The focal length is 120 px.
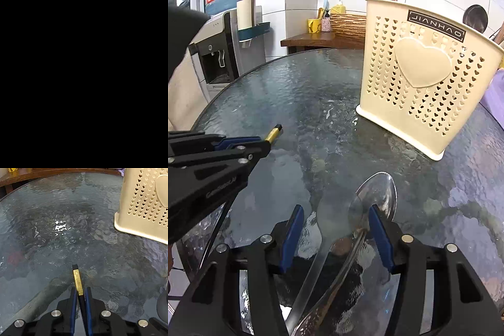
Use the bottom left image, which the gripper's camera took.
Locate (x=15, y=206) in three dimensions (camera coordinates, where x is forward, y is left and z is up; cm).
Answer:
(26.2, 17.7, 12.2)

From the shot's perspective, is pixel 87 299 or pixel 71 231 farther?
pixel 71 231

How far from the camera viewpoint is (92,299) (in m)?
0.094

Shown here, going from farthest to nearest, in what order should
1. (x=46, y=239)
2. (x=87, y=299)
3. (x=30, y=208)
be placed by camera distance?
(x=30, y=208), (x=46, y=239), (x=87, y=299)

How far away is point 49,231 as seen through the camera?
0.651 feet

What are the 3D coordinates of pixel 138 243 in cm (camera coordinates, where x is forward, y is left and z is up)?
(19.2, -9.3, 1.6)

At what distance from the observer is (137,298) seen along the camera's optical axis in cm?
13.0

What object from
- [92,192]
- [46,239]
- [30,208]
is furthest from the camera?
[92,192]

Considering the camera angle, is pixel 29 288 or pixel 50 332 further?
pixel 29 288

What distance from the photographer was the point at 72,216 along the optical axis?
229mm

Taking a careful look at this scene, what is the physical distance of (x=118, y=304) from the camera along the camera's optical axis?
12.5 cm

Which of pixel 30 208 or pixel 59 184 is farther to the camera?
pixel 59 184

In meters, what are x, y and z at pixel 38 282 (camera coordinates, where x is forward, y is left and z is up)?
(0.138, 0.056, -0.037)

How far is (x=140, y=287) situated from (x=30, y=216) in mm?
240

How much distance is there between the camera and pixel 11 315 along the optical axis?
106mm

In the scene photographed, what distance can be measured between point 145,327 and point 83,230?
172 mm

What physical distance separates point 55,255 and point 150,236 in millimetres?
167

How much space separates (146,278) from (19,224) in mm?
243

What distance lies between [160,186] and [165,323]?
180 mm

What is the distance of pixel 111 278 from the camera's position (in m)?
0.147

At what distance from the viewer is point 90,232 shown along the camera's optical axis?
201 millimetres

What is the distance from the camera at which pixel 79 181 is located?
0.390m

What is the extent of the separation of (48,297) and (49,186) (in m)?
0.366
